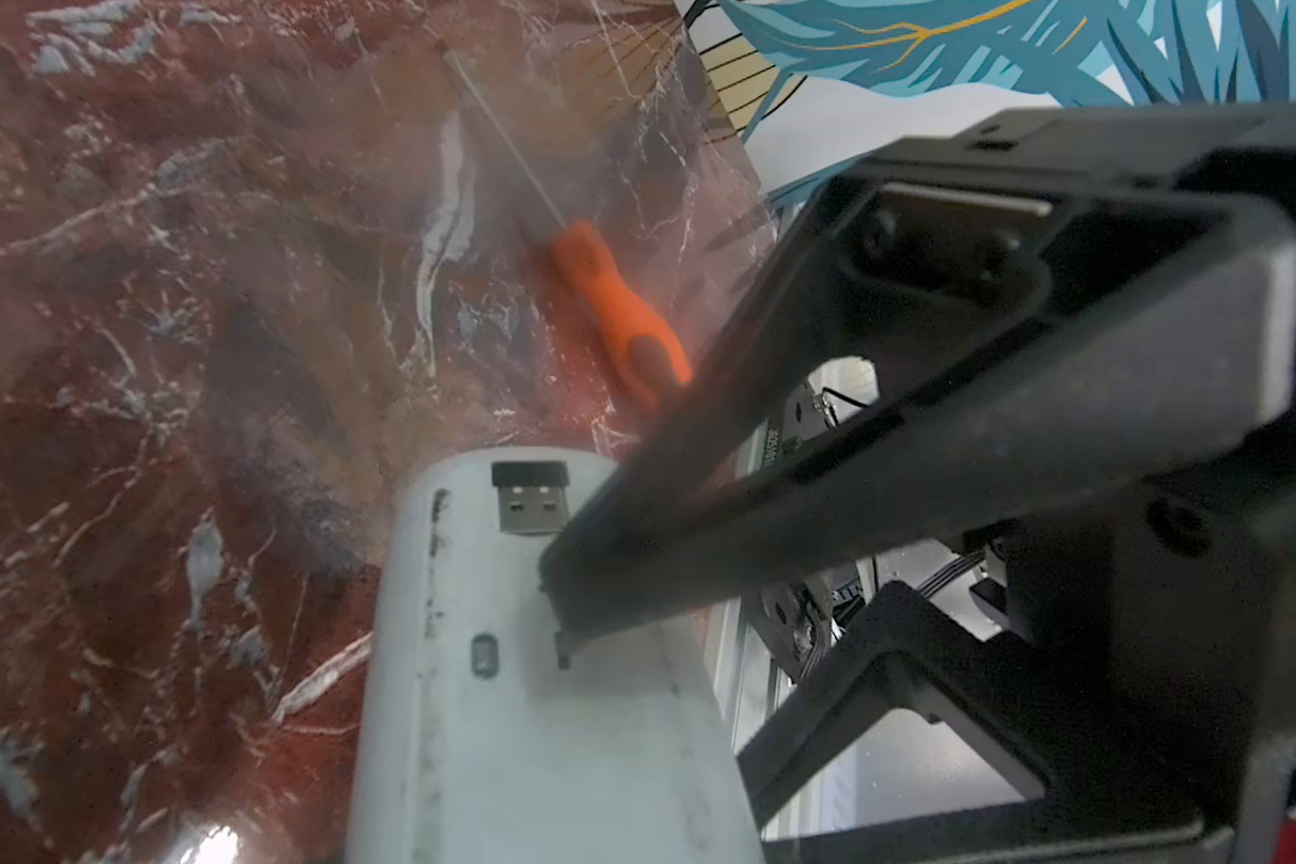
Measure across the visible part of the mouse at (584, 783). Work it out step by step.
Actual size ≈ 5.0 cm
Opposite edges: (354, 783), (741, 783)
Size in the image = 741 - 354 = 387 px
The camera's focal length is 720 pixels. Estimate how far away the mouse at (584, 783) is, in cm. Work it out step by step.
Distance = focal length · actual size / size in the image = 720 · 5.0 / 387 = 9.3 cm
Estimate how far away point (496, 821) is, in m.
0.085
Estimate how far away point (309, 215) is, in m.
0.188
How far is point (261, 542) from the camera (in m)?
0.153
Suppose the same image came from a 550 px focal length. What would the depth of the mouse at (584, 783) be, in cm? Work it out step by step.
Distance = focal length · actual size / size in the image = 550 · 5.0 / 387 = 7.1 cm
